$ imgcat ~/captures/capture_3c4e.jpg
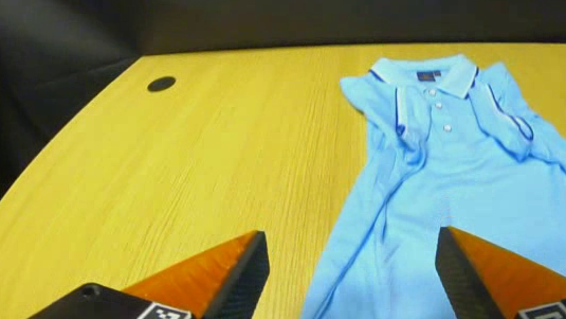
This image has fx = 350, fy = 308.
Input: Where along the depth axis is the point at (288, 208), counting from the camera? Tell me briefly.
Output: Approximately 12.3 inches.
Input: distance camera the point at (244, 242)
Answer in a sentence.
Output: The camera is 5.7 inches from the point at (244, 242).
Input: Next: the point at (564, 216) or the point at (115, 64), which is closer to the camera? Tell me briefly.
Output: Closer: the point at (564, 216)
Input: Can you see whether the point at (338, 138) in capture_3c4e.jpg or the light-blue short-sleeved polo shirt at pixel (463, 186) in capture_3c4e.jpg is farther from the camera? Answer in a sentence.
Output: The point at (338, 138) in capture_3c4e.jpg sits farther back.
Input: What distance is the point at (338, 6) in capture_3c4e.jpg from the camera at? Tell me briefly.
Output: 19.7 inches or so.
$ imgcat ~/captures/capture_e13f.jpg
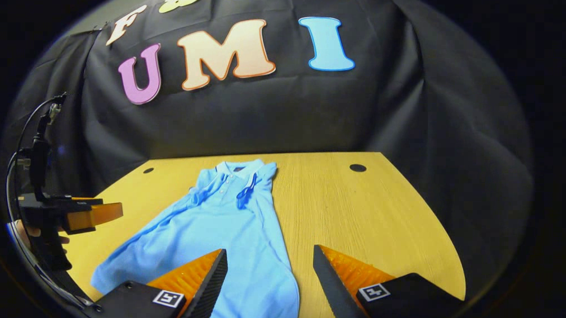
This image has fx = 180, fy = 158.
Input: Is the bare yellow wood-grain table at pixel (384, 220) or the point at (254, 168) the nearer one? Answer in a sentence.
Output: That would be the bare yellow wood-grain table at pixel (384, 220).
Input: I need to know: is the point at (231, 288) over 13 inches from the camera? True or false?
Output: False.
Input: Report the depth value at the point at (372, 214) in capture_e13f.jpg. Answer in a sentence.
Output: Its depth is about 13.0 inches.
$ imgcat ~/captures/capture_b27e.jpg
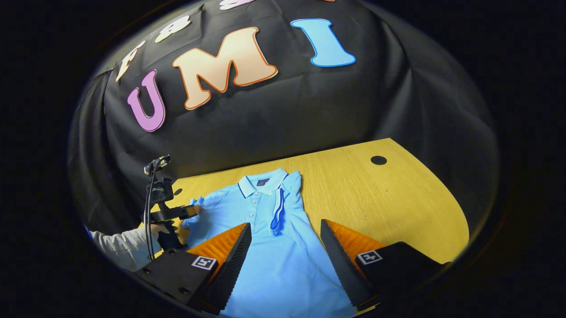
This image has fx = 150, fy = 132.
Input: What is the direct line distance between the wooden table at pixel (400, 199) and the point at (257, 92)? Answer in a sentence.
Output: My estimate is 20.8 inches.
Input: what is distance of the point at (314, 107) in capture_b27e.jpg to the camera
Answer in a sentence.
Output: It's 17.5 inches away.
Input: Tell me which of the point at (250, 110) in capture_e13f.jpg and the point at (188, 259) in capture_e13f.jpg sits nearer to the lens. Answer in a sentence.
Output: It's the point at (188, 259) in capture_e13f.jpg.
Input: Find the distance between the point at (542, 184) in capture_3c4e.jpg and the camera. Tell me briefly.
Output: Somewhere near 10.0 inches.
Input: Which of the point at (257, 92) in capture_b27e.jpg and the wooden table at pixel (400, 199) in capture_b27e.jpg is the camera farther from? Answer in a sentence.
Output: The farther one is the point at (257, 92) in capture_b27e.jpg.
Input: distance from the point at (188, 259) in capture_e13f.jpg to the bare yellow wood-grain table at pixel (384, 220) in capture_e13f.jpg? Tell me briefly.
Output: Approximately 15.3 inches.
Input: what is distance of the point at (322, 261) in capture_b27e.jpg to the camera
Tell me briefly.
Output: Roughly 7.2 inches.
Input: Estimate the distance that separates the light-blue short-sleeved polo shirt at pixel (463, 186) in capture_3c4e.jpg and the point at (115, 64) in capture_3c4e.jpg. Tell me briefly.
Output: Somewhere around 27.7 inches.
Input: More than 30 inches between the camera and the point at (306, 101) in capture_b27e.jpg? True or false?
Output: False.
